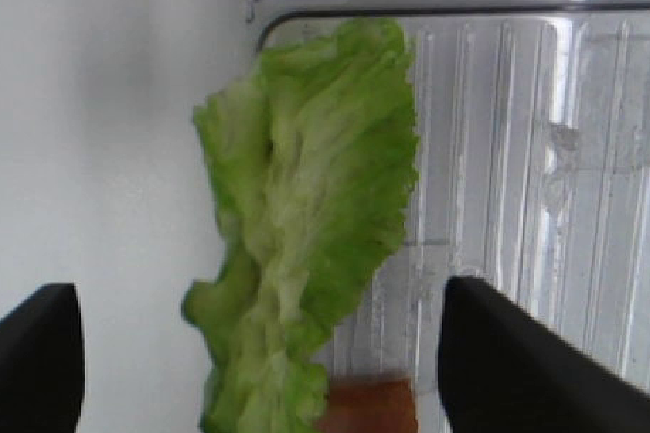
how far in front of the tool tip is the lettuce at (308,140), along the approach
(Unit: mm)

51 mm ahead.

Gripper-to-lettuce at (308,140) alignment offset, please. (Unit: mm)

You'd go 12 mm to the right and 16 mm up.

